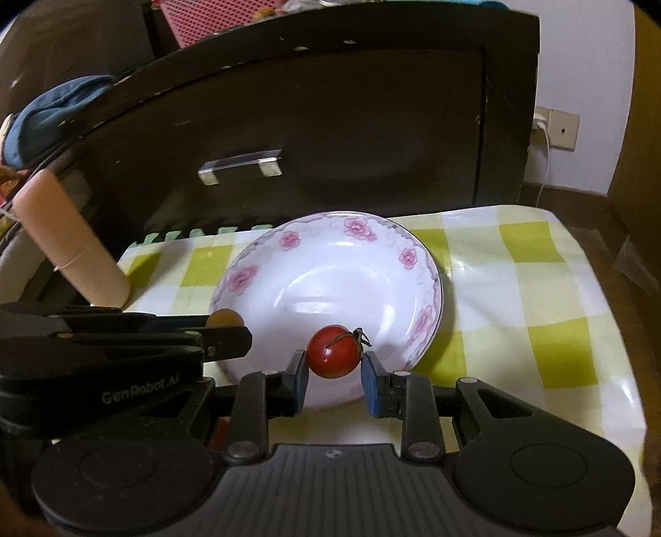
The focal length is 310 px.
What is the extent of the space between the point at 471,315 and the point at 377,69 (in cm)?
20.8

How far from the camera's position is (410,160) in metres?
0.255

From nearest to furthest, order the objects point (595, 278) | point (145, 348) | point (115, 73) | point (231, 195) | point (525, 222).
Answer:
point (145, 348), point (595, 278), point (525, 222), point (231, 195), point (115, 73)

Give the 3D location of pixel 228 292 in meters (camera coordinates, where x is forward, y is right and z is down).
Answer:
(0.256, -0.091, 0.005)

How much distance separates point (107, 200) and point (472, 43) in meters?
0.478

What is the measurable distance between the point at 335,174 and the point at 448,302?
0.157m

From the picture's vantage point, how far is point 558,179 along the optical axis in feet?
1.888

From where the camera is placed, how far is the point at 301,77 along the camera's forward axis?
0.209 meters

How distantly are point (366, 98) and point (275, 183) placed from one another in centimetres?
12.8

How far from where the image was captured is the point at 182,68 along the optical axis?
0.666 ft

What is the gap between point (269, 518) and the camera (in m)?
0.038

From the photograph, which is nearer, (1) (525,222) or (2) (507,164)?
(2) (507,164)

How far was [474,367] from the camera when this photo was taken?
0.199m

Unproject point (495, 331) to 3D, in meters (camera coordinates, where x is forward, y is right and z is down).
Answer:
(0.210, 0.123, 0.034)

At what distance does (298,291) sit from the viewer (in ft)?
0.879

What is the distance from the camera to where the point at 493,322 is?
21.5 cm

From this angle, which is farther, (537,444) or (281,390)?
(281,390)

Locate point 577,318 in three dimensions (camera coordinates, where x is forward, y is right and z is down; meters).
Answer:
(0.188, 0.196, 0.025)

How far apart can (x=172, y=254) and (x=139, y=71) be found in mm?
226

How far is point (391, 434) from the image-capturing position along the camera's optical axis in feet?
0.608

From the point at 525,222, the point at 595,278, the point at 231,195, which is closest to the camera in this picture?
the point at 595,278

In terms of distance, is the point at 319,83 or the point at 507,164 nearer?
the point at 319,83

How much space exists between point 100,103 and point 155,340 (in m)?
0.329
